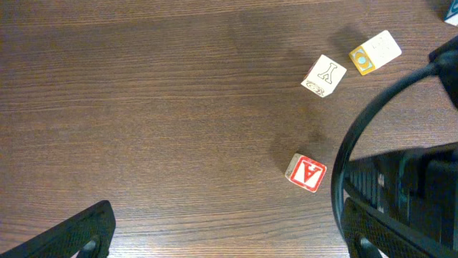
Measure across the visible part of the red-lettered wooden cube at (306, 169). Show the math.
Real size: about 3.0 cm
Edges: (299, 186), (311, 159)
Size in pixels = sqrt((311 - 299)^2 + (186 - 159)^2) = 30 px
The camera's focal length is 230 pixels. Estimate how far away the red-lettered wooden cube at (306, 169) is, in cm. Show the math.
Depth = focal length * real size / size in pixels = 230 * 3.0 / 30 = 23.0 cm
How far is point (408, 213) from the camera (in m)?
0.127
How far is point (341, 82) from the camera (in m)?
0.271
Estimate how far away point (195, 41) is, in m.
0.285
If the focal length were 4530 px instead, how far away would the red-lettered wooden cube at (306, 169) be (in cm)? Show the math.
Depth = focal length * real size / size in pixels = 4530 * 3.0 / 30 = 453.0 cm
